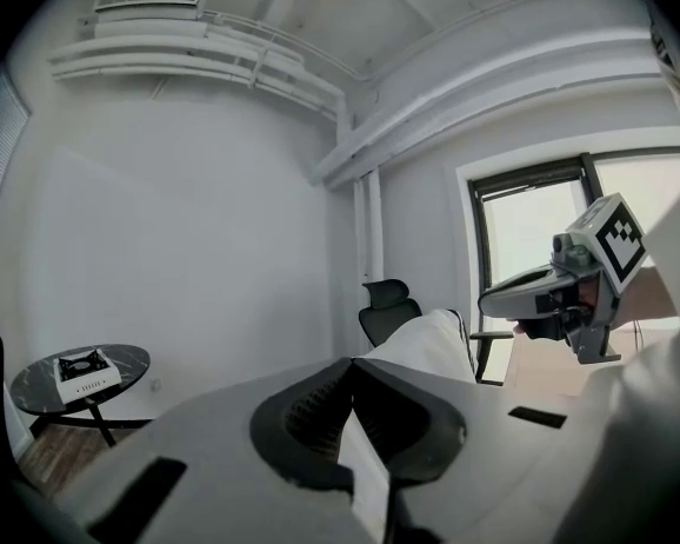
> Depth to the chair located at column 387, row 307, please. A rough figure will do.
996 millimeters
> What's the depth to pixel column 226, row 123? A rough figure will do.
1167 millimeters
> Which one is less deep in the scene, pixel column 277, row 362 or pixel column 407, row 128?
pixel column 407, row 128
> Find the depth of pixel column 195, row 312. A rough figure will do.
1066 millimeters
